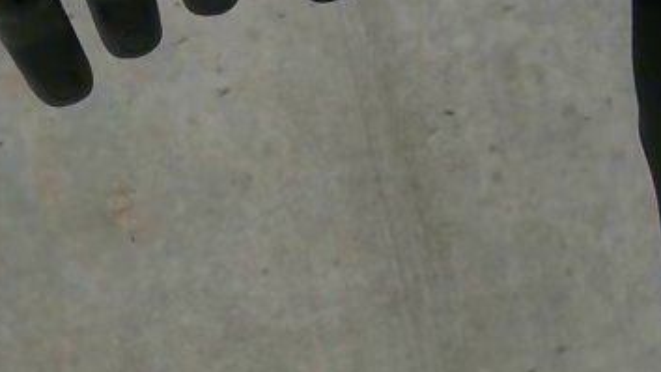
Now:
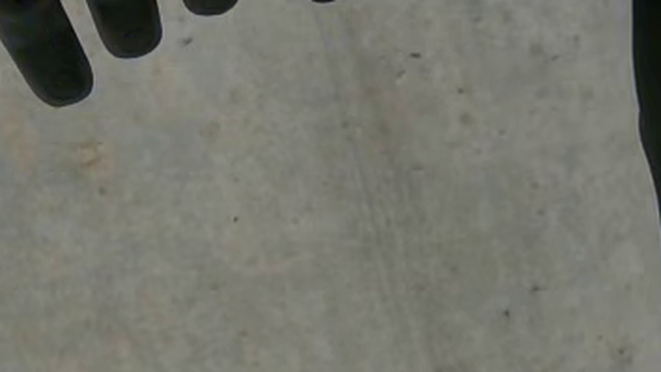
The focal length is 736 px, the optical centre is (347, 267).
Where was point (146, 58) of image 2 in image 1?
[182, 108]
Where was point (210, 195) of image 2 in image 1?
[240, 246]
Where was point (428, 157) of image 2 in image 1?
[458, 215]
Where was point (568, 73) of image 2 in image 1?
[600, 134]
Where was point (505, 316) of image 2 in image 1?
out of view
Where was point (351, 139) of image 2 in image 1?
[383, 194]
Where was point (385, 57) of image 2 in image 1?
[419, 113]
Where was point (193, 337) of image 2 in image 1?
out of view
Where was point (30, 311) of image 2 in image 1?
[56, 358]
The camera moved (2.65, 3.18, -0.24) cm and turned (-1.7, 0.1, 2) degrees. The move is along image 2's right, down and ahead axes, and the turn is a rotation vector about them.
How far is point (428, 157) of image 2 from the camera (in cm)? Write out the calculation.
In image 1: (458, 215)
Lens distortion: small
Corrected for the turn = (458, 215) rotated by (1.7, -0.1, -2) degrees = (455, 189)
Parallax in y = 189 - 157 = 32 px
Pixels from centre = 189 - 267 = -78 px
Depth = (focal length * move down - pixels from centre * move ahead) / parallax = (736 * 3.18 - (-78) * (-0.24)) / 32 = (2340.48 - 18.72) / 32 = 2321.76 / 32 = 72.6 cm
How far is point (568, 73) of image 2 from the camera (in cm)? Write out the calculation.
In image 1: (600, 134)
Lens distortion: small
Corrected for the turn = (600, 134) rotated by (1.7, -0.1, -2) degrees = (595, 103)
Parallax in y = 103 - 73 = 30 px
Pixels from centre = 103 - 267 = -164 px
Depth = (focal length * move down - pixels from centre * move ahead) / parallax = (736 * 3.18 - (-164) * (-0.24)) / 30 = (2340.48 - 39.36) / 30 = 2301.12 / 30 = 76.7 cm
